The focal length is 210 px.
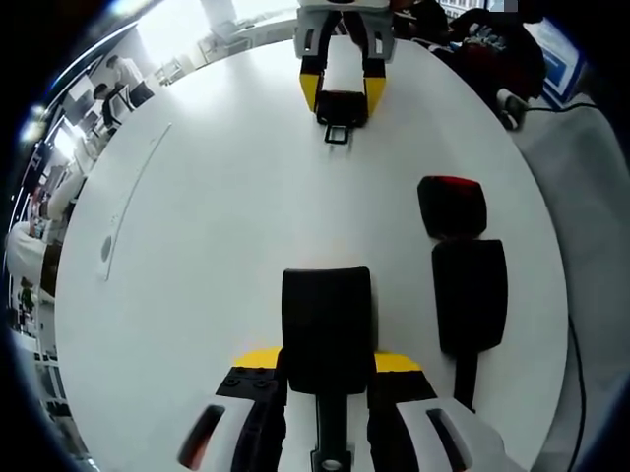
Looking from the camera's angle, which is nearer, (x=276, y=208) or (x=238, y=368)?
(x=238, y=368)

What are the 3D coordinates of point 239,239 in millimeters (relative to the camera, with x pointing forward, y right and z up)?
(154, -66, 8)

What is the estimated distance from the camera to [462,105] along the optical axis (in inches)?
7.65

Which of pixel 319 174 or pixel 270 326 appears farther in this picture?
pixel 319 174

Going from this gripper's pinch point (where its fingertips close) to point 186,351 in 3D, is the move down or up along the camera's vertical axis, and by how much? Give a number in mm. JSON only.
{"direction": "down", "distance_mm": 25}

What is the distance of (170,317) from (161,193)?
0.146m

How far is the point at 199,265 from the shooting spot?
0.150m

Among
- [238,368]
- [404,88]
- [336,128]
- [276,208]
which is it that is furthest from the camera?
[404,88]

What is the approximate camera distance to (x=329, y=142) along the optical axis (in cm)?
17.6

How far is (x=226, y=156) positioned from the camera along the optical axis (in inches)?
7.33

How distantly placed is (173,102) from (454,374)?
0.630 meters

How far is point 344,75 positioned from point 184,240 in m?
0.303

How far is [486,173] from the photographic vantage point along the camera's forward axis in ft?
0.510

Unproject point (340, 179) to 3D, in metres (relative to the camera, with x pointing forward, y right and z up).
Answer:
(0.163, 0.013, 0.057)

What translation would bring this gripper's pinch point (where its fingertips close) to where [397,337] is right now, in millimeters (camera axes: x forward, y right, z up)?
(6, 44, 1)

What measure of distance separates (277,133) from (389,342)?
21.5cm

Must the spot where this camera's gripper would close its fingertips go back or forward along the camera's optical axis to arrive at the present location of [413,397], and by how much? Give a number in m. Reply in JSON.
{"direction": "back", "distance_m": 0.059}

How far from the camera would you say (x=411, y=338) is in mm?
120

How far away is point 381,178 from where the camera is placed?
16.0 centimetres

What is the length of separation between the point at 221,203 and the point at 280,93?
0.181 metres

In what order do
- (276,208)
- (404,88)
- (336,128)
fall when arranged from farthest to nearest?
(404,88)
(336,128)
(276,208)

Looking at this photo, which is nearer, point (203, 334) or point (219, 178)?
point (203, 334)

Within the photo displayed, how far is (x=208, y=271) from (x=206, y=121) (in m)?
0.228

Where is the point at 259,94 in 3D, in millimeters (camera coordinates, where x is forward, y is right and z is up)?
(226, -92, 222)

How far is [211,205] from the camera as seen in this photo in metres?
0.168

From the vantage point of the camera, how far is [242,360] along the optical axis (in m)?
0.085

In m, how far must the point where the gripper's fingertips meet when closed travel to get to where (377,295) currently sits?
0.046
